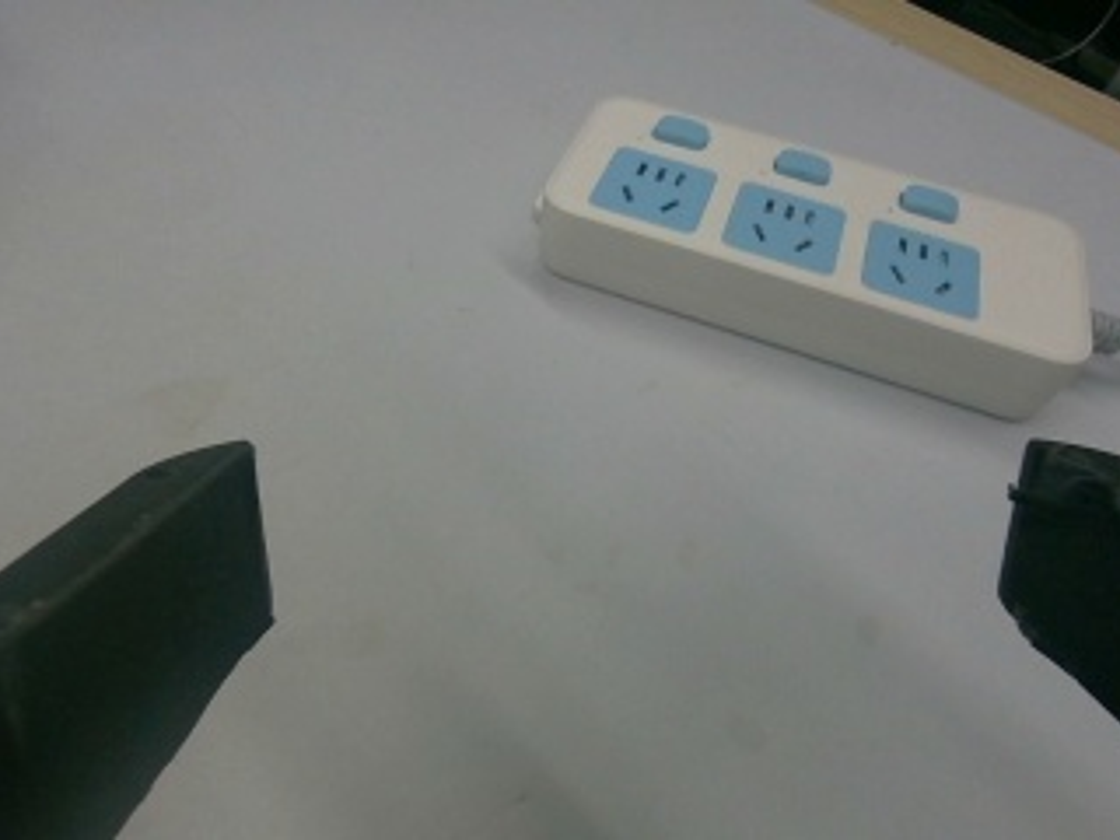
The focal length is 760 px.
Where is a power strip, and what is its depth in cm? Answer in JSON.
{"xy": [869, 267], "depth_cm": 22.5}
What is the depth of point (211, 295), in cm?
23.7
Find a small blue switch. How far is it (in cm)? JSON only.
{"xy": [684, 131], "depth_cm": 25.6}
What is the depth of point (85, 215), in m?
0.26
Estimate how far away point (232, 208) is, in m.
0.26
